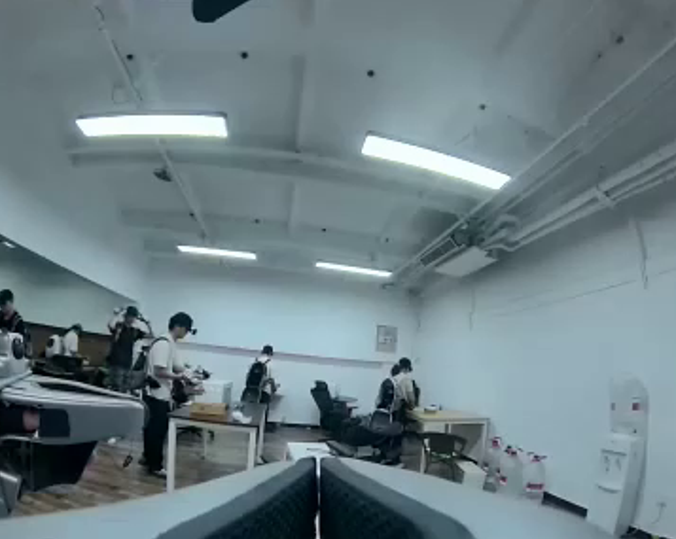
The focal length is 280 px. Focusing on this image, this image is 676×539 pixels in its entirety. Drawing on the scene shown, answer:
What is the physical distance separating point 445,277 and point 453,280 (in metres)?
0.280

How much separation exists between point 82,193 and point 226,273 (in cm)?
299.5

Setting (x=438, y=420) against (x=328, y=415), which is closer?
(x=438, y=420)

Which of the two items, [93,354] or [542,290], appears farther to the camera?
[93,354]

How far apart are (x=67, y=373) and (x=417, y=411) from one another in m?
4.192

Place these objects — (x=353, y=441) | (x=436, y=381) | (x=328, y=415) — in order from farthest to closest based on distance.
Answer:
(x=436, y=381) → (x=328, y=415) → (x=353, y=441)

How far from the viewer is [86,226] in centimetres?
311.9

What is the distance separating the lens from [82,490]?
4.657 ft

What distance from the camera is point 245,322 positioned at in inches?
209.54

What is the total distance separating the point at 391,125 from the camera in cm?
288.3

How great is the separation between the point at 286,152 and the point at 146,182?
2.106 m

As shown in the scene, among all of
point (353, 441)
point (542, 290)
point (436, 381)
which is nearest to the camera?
point (353, 441)

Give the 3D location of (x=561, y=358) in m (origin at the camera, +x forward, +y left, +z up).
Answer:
(2.580, -2.432, -0.867)

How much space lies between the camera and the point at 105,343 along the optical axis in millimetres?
4446

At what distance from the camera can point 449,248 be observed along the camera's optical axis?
3.907 meters

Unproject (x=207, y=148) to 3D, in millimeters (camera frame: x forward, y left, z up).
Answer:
(2870, 1380, 1350)

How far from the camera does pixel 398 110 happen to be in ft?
8.883

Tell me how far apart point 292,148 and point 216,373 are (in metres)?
4.193

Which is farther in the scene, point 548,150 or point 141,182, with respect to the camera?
point 141,182

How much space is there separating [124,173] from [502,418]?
19.543ft

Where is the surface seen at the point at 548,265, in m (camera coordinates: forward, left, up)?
(3.076, -2.520, 0.119)

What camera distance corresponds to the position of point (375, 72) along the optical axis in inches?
92.91

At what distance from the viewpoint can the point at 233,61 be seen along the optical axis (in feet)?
7.361
